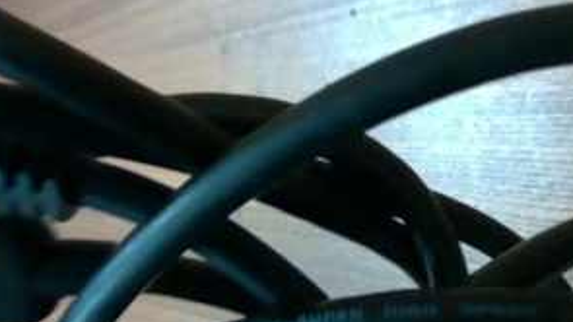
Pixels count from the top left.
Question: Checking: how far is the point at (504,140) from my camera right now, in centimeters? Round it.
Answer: 26 centimeters

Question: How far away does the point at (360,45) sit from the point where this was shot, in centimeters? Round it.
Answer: 33 centimeters

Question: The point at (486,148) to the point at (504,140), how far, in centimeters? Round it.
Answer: 1 centimeter

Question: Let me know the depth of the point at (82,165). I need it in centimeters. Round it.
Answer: 8 centimeters

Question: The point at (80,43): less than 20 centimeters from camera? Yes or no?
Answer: no

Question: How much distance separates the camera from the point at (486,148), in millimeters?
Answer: 270 millimeters

